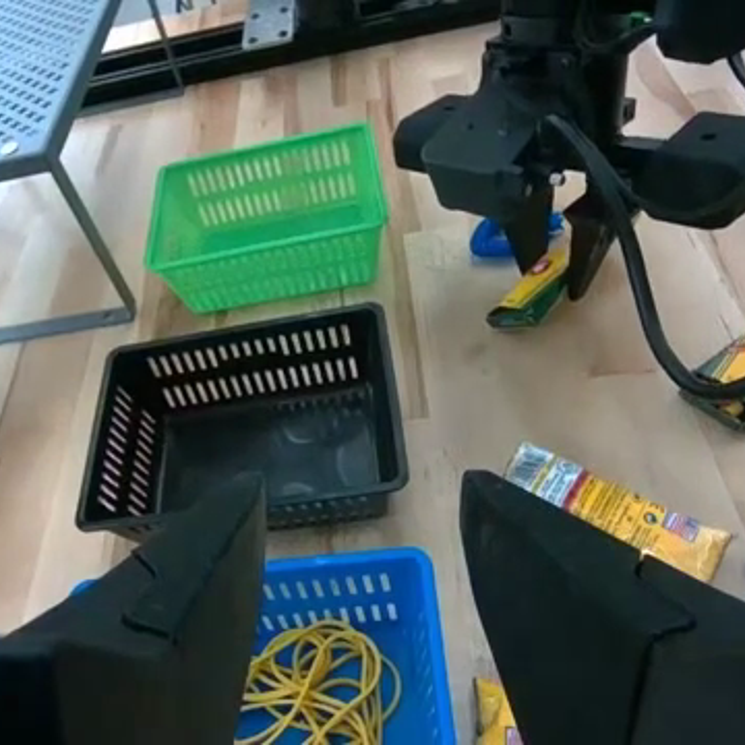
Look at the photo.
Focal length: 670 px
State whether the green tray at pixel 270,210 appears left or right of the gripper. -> left
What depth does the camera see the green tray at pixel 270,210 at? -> 19.5in
